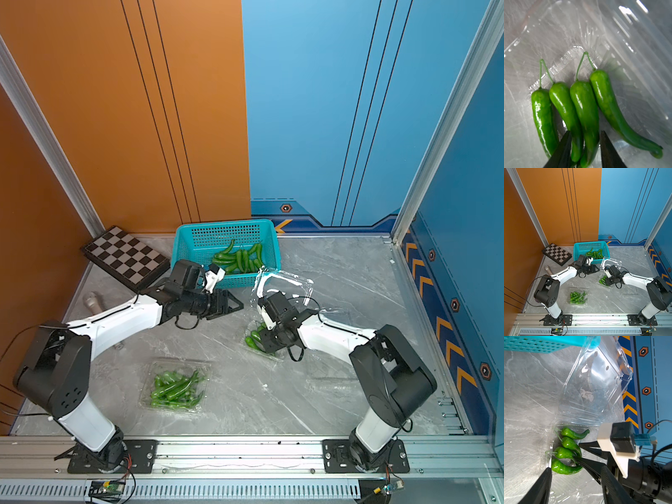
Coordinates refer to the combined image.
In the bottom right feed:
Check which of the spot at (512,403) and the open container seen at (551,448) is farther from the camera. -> open container seen at (551,448)
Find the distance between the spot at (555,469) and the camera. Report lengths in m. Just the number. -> 0.19
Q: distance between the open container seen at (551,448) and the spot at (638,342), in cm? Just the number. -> 66
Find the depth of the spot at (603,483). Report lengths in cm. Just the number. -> 10
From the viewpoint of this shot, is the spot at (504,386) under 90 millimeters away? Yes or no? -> no
